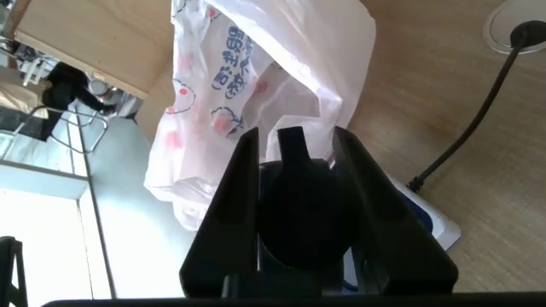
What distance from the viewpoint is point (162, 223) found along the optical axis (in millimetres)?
1757

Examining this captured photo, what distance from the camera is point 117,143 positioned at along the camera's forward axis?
2.574m

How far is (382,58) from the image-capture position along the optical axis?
307 millimetres

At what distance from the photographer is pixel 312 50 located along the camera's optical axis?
0.904 feet

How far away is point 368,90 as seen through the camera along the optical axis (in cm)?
30.6

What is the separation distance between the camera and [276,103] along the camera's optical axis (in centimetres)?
38.1

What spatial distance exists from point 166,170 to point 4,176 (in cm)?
278.1

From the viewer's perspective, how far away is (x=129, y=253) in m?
1.879

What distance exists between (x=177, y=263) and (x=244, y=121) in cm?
142.3

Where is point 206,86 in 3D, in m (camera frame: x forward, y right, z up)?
(0.422, -0.101, 0.099)

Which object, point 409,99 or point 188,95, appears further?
point 188,95

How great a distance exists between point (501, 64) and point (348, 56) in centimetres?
12.7

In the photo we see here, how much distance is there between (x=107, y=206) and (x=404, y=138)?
2.555 m

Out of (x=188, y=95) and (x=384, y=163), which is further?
(x=188, y=95)

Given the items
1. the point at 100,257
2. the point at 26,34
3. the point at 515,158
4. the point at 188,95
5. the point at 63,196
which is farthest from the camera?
the point at 63,196

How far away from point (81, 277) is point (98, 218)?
0.451 metres

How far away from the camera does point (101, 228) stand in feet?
7.354

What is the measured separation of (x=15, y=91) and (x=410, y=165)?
9.561 ft

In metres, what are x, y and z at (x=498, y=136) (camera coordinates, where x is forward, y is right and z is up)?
(0.221, 0.179, 0.013)

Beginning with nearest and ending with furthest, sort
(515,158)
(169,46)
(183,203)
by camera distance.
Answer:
(515,158)
(183,203)
(169,46)

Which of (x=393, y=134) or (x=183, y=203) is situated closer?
(x=393, y=134)

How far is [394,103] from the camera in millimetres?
282

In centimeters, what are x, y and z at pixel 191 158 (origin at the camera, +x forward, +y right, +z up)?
(38.6, -11.3, -0.8)
